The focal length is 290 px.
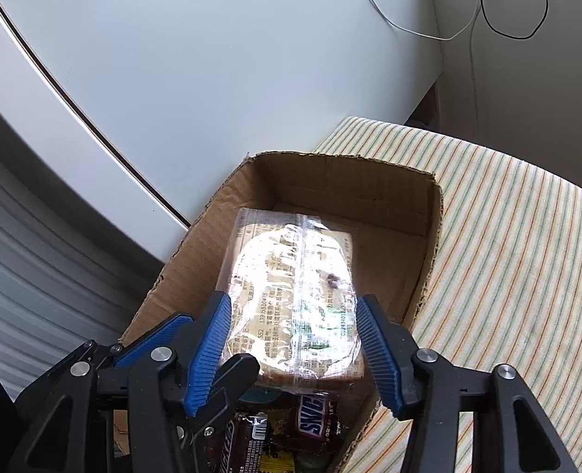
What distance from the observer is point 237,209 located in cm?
24.9

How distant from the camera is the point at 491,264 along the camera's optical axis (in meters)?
0.174

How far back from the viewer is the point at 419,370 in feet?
0.226

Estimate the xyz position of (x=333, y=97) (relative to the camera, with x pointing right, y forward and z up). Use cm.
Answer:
(5.2, 31.6, 16.8)

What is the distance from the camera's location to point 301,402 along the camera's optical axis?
15.1 centimetres

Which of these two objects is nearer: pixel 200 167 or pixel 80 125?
pixel 80 125

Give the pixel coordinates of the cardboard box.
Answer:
[424, 230]

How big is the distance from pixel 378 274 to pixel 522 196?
0.148 metres

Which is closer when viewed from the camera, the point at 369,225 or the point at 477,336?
the point at 477,336

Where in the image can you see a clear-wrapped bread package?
(294, 296)

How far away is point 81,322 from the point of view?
1.063 ft

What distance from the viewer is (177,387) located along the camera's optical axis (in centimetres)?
6.5

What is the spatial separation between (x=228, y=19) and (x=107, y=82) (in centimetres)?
11.3

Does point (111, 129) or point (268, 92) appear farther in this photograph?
point (268, 92)

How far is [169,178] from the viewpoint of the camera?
0.217 m

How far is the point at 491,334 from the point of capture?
0.493ft

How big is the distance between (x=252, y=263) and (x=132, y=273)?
0.912 feet

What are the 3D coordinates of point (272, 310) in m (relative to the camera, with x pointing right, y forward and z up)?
(-0.010, 0.152, -0.040)

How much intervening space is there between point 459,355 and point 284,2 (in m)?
0.332

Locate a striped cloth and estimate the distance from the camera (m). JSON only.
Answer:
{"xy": [522, 258], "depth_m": 0.164}
